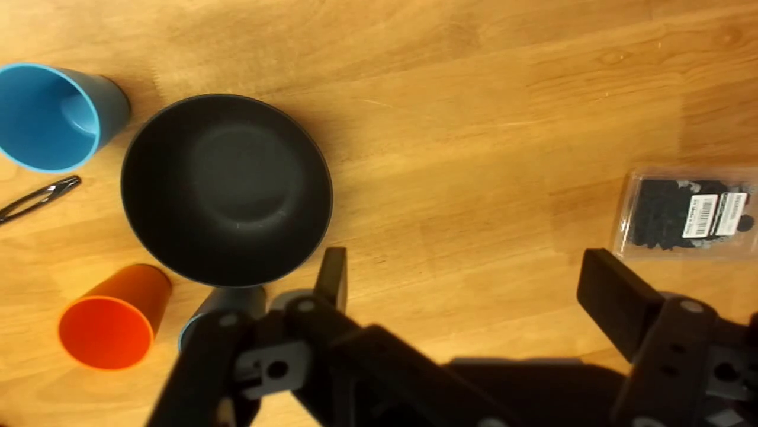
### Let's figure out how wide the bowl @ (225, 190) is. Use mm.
170 mm.

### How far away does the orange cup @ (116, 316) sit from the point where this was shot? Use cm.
43 cm.

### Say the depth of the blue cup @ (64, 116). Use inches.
15 in.

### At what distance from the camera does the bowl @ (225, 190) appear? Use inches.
17 in.

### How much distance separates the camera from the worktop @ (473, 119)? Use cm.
43 cm.

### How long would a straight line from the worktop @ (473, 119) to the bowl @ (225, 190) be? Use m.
0.25 m.

